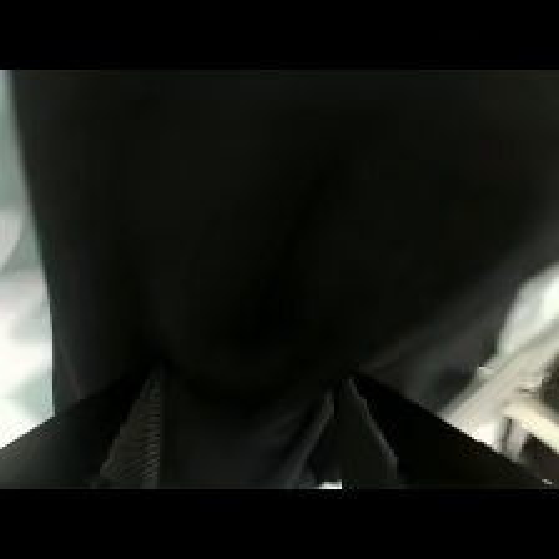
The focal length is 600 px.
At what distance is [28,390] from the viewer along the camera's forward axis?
0.177 meters

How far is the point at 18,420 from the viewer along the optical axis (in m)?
0.177

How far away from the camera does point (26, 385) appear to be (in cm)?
17.6

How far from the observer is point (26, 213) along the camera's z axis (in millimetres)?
159

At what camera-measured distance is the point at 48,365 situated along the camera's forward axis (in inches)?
7.07

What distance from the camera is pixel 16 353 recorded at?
0.558 feet

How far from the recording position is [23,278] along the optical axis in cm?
16.5
